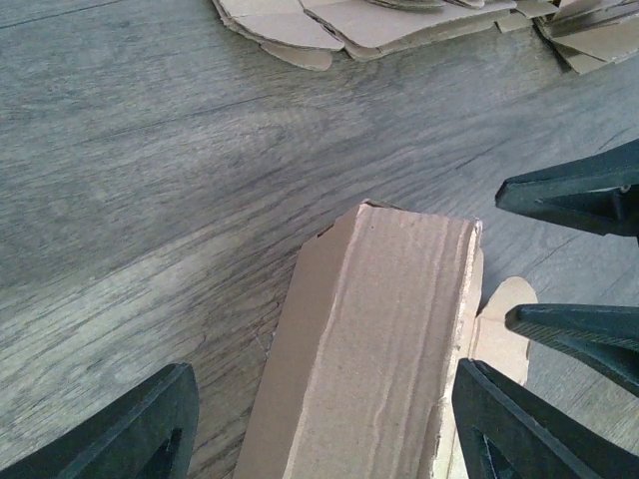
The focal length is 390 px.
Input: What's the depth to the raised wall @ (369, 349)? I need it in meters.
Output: Roughly 0.136m.
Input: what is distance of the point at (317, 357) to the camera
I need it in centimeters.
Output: Roughly 14.1cm.
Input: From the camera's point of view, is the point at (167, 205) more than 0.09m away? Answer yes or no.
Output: Yes.
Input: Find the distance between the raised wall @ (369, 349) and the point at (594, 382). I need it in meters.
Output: Roughly 0.299m.
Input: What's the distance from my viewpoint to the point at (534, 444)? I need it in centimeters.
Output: Roughly 6.0cm.
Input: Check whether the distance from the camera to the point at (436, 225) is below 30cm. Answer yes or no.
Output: Yes.
